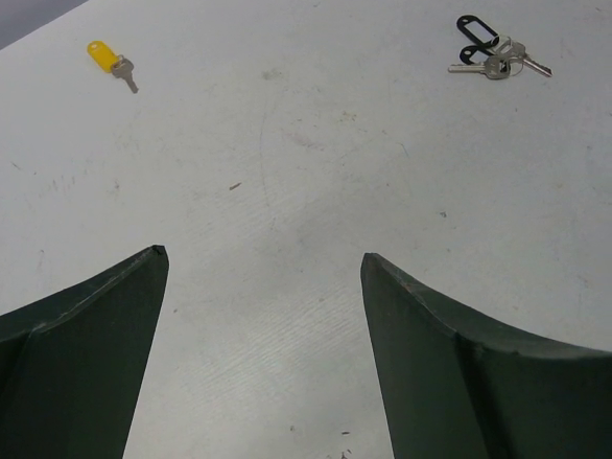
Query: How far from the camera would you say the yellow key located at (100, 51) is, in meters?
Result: 0.475
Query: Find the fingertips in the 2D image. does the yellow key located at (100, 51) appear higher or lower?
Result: higher
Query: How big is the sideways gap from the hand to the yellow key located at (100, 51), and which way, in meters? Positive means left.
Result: 0.205
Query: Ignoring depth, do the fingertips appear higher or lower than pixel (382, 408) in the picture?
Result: higher
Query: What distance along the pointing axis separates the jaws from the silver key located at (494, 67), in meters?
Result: 0.264
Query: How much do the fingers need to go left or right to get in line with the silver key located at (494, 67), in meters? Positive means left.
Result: -0.204
